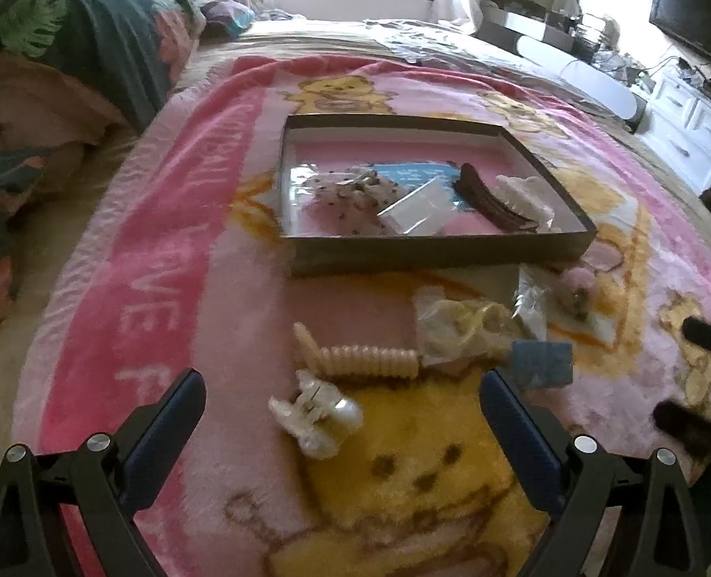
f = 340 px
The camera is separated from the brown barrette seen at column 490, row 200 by 12.8 in.
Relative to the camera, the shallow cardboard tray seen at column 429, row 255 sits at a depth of 10.0 in.
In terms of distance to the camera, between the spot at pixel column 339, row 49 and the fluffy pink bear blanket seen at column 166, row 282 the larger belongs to the spot at pixel column 339, row 49.
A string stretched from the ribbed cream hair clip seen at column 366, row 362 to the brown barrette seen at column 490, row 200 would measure 9.0 in.
